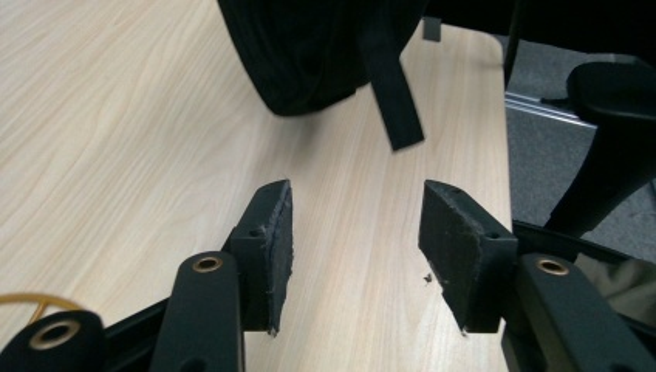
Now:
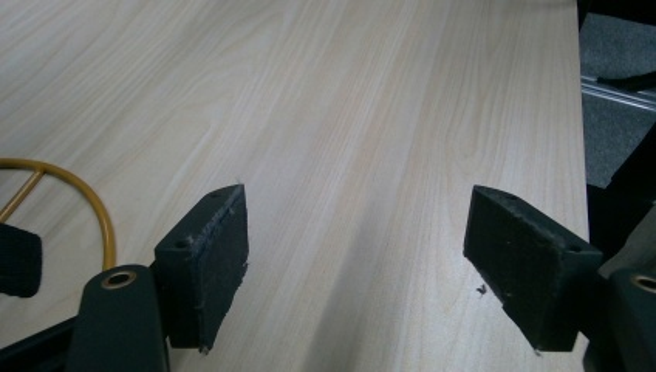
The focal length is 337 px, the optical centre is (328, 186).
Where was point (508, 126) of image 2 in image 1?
hidden
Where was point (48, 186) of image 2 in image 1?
hidden
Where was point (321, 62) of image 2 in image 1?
[290, 167]
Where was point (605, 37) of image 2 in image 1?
[545, 60]
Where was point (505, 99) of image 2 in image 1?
hidden
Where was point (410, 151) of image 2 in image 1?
[371, 252]
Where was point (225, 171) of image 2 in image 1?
hidden
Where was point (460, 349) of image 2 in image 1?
out of view
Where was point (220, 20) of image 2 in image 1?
[196, 126]
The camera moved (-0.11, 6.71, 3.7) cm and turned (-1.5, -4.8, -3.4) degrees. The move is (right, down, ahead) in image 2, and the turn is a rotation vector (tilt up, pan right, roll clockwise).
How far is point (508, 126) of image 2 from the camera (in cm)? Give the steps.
Same point in image 1: hidden, so can't triangulate
Depth: about 22.3 cm
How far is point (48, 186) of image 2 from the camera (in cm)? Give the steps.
Same point in image 1: hidden, so can't triangulate
Depth: about 18.9 cm
